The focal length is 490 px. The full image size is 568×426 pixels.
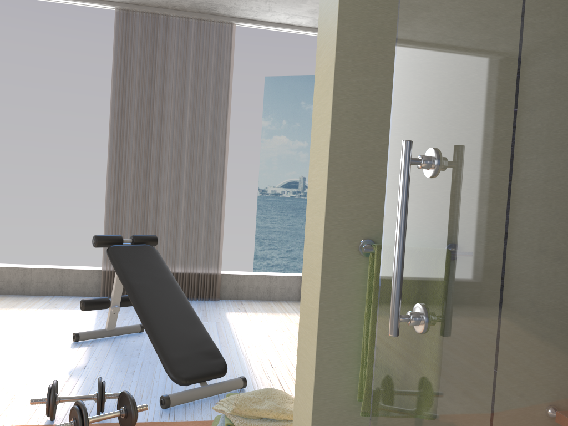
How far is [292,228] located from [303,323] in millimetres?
34015

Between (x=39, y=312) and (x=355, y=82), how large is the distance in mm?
3751

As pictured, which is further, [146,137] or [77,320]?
[146,137]

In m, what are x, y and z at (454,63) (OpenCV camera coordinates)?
(0.24, -0.21, 0.70)

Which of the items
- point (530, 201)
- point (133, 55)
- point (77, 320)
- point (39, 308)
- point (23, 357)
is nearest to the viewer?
point (530, 201)

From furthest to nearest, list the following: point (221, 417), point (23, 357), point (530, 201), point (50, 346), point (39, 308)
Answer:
point (39, 308)
point (50, 346)
point (23, 357)
point (221, 417)
point (530, 201)

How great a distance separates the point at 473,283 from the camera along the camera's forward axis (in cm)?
63

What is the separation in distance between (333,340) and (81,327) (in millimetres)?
2988

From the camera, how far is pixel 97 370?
2850mm

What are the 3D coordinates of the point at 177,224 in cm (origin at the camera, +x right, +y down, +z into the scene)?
(-103, 12, 476)

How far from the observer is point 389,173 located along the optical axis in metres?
0.91

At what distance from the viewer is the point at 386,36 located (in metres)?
1.24

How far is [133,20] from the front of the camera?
462 centimetres

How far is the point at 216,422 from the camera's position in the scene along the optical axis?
218cm

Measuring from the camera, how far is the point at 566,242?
0.48 m

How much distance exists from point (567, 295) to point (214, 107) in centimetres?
457

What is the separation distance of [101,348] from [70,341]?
28 centimetres

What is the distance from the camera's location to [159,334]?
2.68 m

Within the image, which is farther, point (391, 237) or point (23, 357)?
point (23, 357)

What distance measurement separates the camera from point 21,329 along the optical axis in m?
3.55

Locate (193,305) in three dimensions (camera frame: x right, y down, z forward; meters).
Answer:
(-0.84, 0.87, 4.61)

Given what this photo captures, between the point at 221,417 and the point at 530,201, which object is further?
the point at 221,417

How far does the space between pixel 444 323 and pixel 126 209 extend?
14.2 feet
